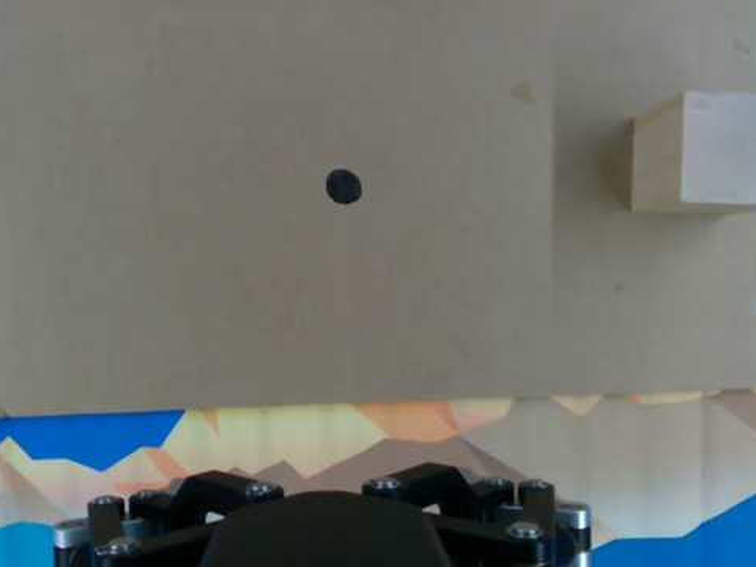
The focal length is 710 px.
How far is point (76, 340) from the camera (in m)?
0.437
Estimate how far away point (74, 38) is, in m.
0.434
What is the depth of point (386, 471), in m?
0.445
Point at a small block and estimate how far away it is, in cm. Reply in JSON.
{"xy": [707, 153], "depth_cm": 37.7}
